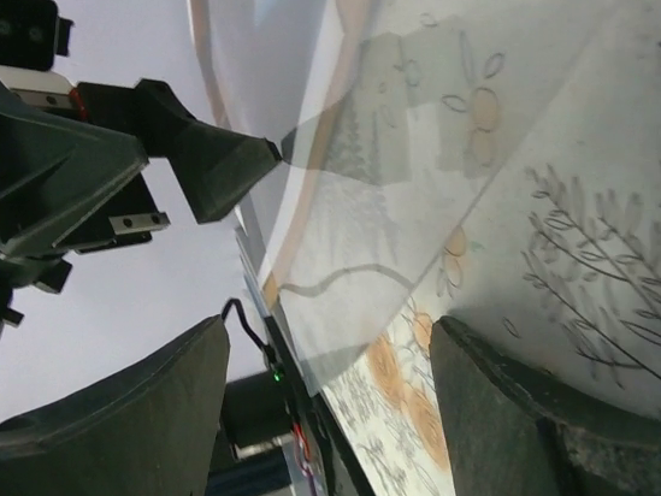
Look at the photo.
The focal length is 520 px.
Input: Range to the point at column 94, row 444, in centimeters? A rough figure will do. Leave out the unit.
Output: 7
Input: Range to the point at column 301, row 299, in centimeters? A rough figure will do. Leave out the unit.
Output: 35
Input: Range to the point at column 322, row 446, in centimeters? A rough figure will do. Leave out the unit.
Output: 39
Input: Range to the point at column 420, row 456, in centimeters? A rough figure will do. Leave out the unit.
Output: 20
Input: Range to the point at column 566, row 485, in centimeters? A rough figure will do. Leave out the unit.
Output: 6
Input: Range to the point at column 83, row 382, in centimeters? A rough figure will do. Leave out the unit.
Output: 74
